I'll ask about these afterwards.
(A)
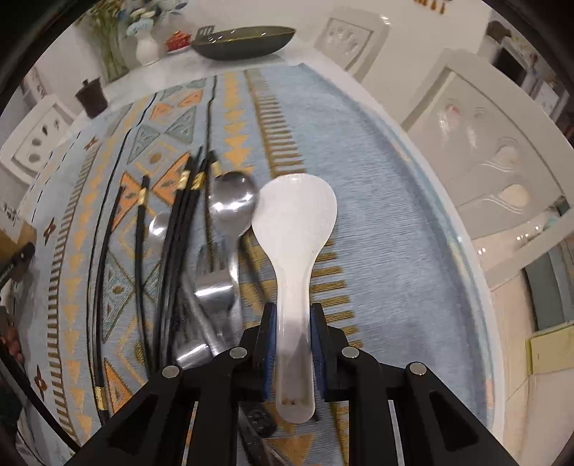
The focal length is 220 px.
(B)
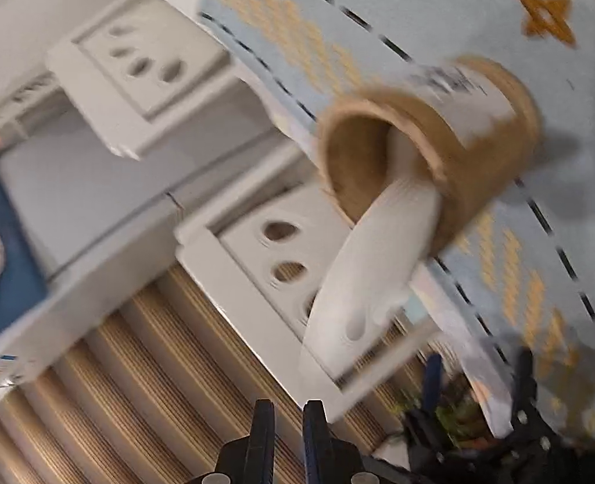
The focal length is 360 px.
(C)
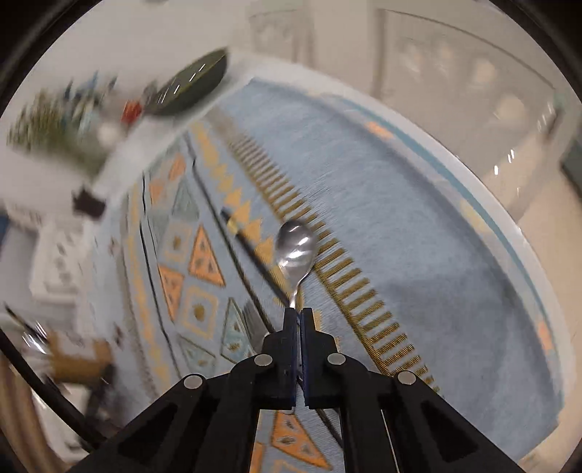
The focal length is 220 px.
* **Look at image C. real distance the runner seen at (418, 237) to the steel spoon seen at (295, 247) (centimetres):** 10.4
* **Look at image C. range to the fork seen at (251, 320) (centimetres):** 19.2
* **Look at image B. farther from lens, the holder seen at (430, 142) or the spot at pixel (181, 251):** spot at pixel (181, 251)
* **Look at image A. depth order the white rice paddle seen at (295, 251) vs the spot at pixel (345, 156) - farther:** spot at pixel (345, 156)
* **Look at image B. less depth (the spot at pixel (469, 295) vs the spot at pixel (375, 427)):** spot at pixel (469, 295)
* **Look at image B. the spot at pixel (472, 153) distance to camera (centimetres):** 14.3
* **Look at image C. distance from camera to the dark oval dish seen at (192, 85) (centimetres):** 31.3
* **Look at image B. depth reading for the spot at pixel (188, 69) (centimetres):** 48.7
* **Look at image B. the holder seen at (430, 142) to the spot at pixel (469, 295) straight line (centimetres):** 24.3
